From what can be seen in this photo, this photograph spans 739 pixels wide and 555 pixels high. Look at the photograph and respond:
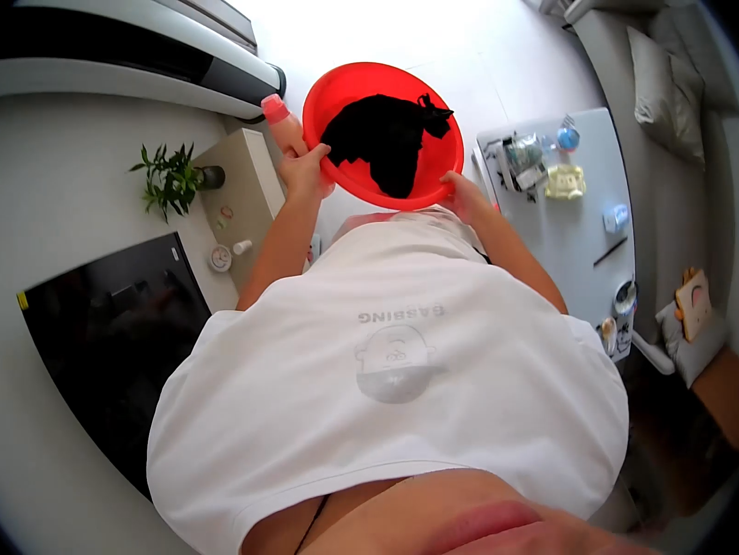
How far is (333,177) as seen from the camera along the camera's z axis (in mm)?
483

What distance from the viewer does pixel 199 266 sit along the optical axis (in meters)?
1.03

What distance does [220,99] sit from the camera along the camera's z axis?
987mm

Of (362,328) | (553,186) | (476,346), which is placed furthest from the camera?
(553,186)

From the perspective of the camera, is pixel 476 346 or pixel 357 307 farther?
pixel 357 307

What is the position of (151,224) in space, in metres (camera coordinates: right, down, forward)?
(-0.805, -0.193, 0.814)

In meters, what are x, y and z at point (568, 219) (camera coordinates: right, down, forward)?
(0.815, -0.230, 0.936)

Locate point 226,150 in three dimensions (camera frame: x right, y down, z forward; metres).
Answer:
(-0.677, -0.607, 1.138)

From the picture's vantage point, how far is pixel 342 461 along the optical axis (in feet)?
0.51

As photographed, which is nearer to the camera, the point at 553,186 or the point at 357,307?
the point at 357,307

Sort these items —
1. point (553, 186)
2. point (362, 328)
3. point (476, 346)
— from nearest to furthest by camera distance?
point (476, 346) → point (362, 328) → point (553, 186)

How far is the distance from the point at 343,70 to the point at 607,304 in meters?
1.38

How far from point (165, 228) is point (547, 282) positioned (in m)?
1.19

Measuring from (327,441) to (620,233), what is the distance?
1316 mm

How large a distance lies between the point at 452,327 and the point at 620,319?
4.481 ft

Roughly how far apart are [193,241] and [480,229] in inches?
43.18

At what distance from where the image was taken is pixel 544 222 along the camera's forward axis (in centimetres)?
97.1

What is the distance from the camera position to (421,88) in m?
0.56

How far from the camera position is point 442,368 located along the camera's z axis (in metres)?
0.21

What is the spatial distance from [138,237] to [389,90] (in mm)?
931

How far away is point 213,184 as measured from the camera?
3.569 ft

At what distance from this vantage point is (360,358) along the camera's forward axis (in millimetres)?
224
